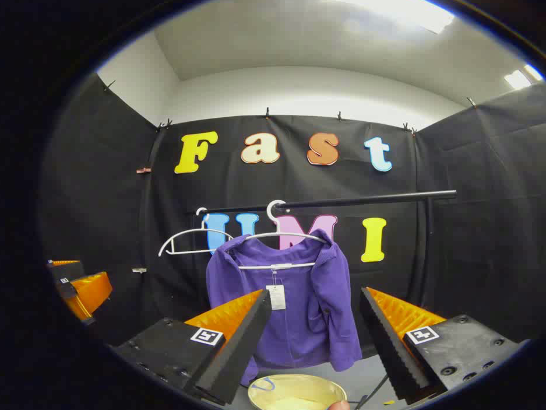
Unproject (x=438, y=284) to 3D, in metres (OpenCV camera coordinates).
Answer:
(0.983, 0.573, 0.713)

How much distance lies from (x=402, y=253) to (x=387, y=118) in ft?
3.818

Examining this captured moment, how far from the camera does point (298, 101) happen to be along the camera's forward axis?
1.333 metres

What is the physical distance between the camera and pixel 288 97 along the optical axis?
1342 millimetres

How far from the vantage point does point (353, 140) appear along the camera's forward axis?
41.47 inches

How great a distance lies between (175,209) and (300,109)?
1.202m

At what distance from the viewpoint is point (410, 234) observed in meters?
0.957

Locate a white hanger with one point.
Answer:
(278, 232)

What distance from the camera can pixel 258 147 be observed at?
3.518 ft

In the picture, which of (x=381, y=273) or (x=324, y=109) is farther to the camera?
(x=324, y=109)

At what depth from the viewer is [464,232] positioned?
61.0cm

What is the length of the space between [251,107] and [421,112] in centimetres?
167.6

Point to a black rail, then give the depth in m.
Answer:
(348,200), 0.369 m

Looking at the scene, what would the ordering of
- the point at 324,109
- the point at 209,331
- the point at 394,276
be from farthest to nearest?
the point at 324,109
the point at 394,276
the point at 209,331

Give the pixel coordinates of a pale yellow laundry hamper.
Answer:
(296, 393)

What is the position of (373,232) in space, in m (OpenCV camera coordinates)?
(0.585, 0.189, 0.971)

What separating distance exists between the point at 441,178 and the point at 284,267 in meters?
1.134

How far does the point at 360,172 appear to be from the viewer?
3.341 ft

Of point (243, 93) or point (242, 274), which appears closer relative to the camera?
point (242, 274)

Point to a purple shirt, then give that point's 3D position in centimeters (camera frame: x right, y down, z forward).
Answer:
(295, 302), at (5.0, 31.0, 46.0)

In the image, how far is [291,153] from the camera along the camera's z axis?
3.475ft
